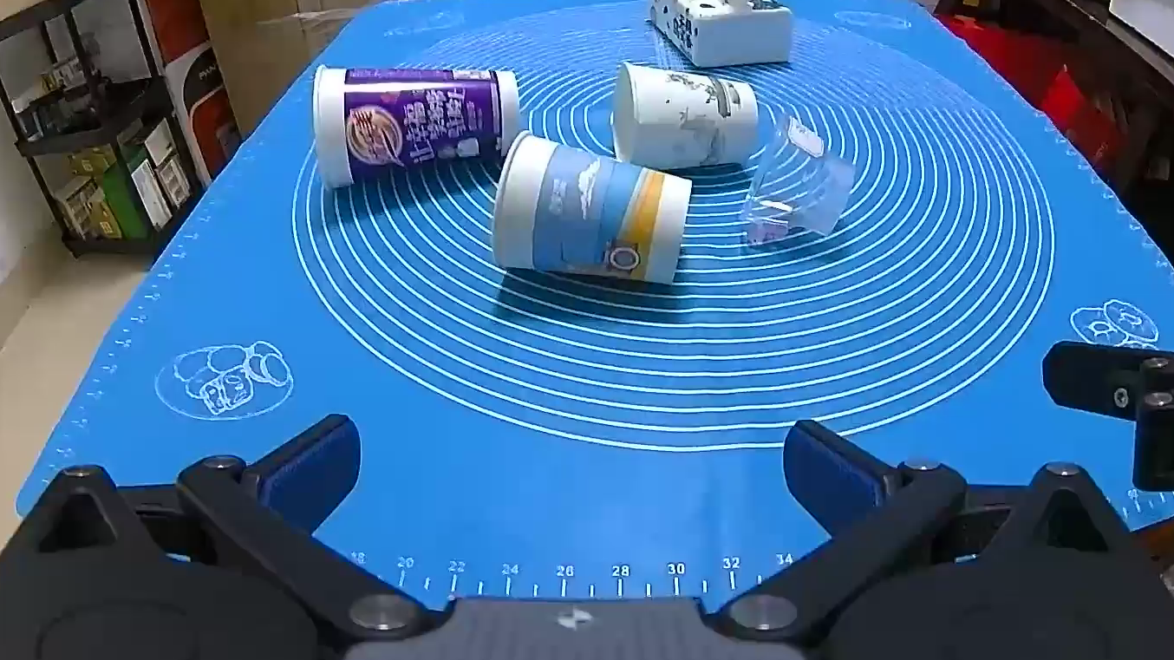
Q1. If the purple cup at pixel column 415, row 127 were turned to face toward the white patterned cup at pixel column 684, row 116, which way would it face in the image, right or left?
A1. right

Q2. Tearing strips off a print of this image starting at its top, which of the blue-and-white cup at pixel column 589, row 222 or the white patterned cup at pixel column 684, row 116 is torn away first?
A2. the white patterned cup

